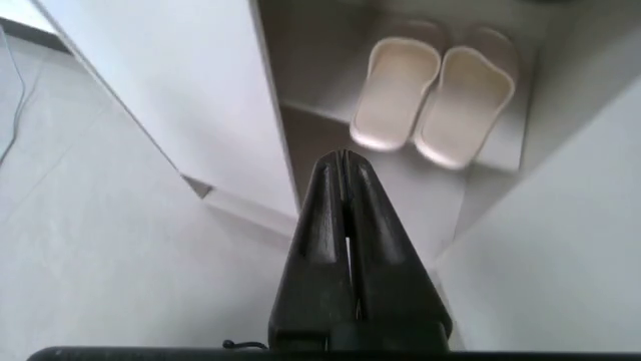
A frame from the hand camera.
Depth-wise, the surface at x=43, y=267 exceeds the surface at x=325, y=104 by 0.329 meters.
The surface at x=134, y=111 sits 0.563 meters from the camera.
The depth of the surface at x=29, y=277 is 0.785 meters.
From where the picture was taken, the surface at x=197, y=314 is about 0.713 meters away.
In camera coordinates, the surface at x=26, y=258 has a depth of 0.805 meters.
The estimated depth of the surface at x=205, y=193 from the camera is 0.827 meters.
